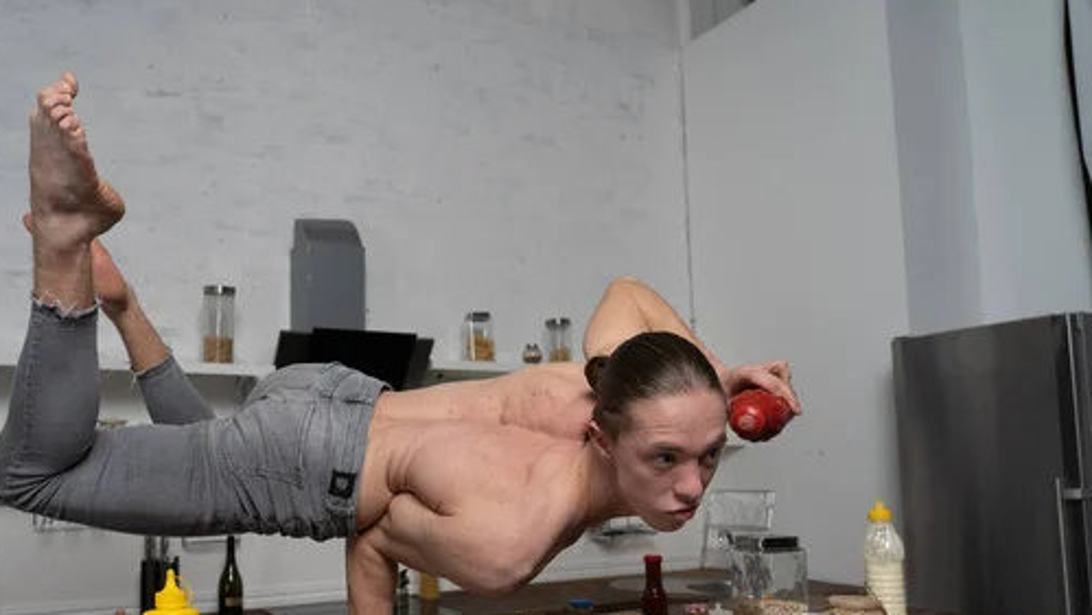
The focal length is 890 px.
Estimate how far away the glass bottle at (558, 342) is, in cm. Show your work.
Endpoints: (557, 317), (559, 361)
True span ~ 20.0 cm
Span in pixels = sqrt((559 - 557)**2 + (361 - 317)**2) = 44 px
Depth = focal length * true span / span in pixels = 890 * 20.0 / 44 = 404.5 cm
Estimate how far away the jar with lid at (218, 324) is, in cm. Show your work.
Endpoints: (219, 284), (217, 363)
True span ~ 29.0 cm
Span in pixels = sqrt((219 - 217)**2 + (363 - 284)**2) = 79 px
Depth = focal length * true span / span in pixels = 890 * 29.0 / 79 = 326.7 cm
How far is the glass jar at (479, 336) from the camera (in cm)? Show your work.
Endpoints: (478, 311), (480, 362)
True span ~ 22.0 cm
Span in pixels = sqrt((480 - 478)**2 + (362 - 311)**2) = 51 px
Depth = focal length * true span / span in pixels = 890 * 22.0 / 51 = 383.9 cm
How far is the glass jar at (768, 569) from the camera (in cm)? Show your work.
Endpoints: (729, 569), (807, 569)
True span ~ 18.4 cm
Span in pixels = 807 - 729 = 78 px
Depth = focal length * true span / span in pixels = 890 * 18.4 / 78 = 209.9 cm
